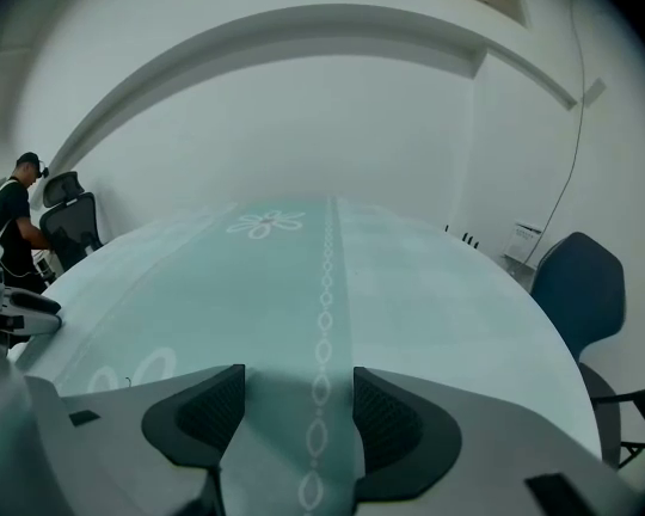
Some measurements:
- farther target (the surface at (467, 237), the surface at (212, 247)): The surface at (467, 237).
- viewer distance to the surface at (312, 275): 19.1 centimetres.
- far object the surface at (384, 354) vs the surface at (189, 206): The surface at (189, 206).
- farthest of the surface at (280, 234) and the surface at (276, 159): The surface at (276, 159).
